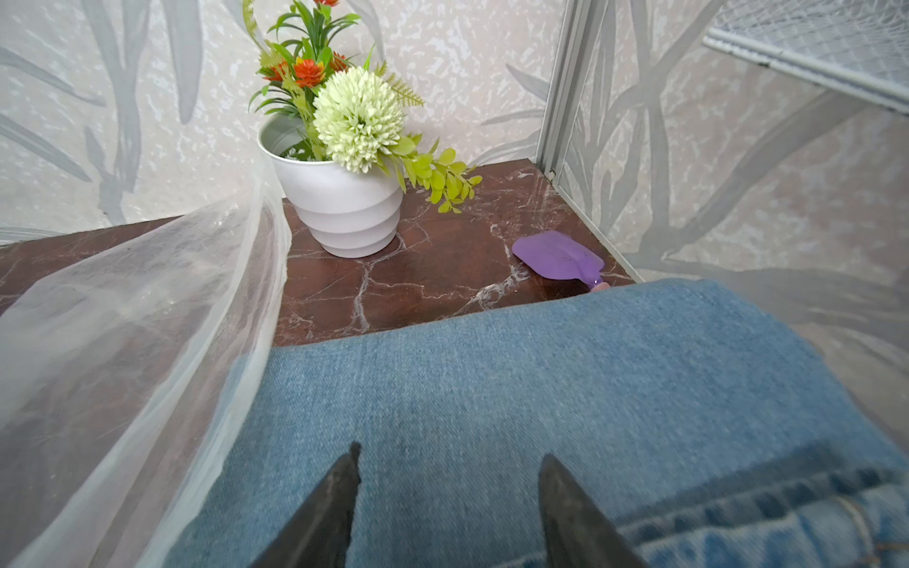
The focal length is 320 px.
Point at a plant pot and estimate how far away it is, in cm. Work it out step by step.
Position in the image: (345, 204)
Opposite edges: (271, 160), (394, 235)
Size in pixels = √((394 − 271)² + (235 − 160)²) = 144 px
Physical size ≈ 12.9 cm
Distance from the camera = focal length × physical size ÷ size in pixels = 320 × 12.9 ÷ 144 = 28.7 cm
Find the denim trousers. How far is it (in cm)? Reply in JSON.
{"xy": [686, 405], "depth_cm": 11.8}
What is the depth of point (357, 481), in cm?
8.7
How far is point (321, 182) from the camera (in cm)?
26.1
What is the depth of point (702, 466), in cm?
10.2
